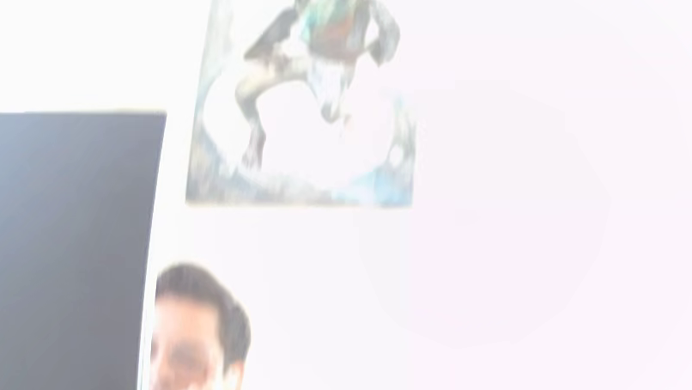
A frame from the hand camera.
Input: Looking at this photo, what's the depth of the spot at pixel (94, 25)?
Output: The depth is 137.8 cm.
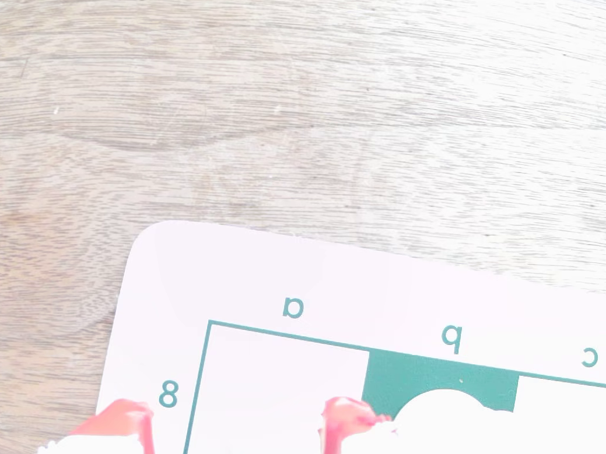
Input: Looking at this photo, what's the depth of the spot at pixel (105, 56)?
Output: The depth is 18.5 cm.
